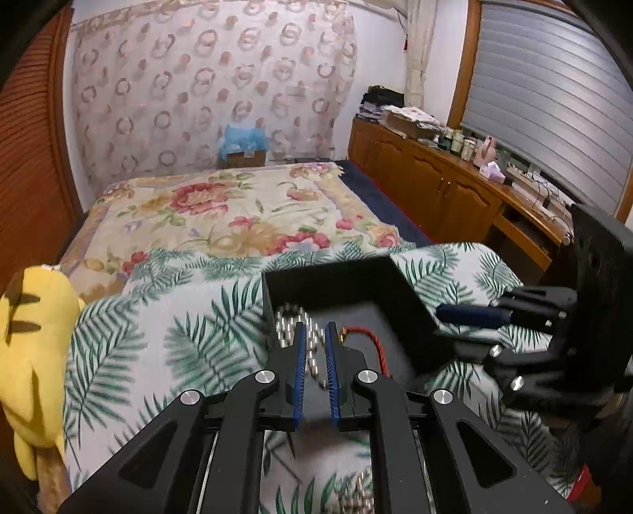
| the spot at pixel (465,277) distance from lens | 324 millimeters. |
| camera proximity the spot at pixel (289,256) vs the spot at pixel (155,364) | The spot at pixel (155,364). |
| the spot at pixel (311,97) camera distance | 1628 millimeters. |
